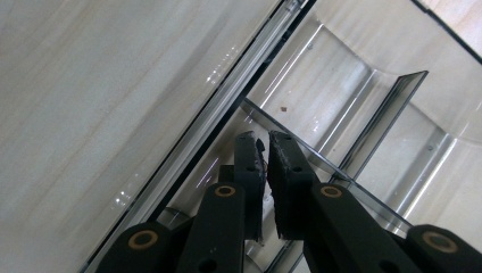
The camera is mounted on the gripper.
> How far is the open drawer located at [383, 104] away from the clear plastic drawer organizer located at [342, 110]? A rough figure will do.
about 25 millimetres
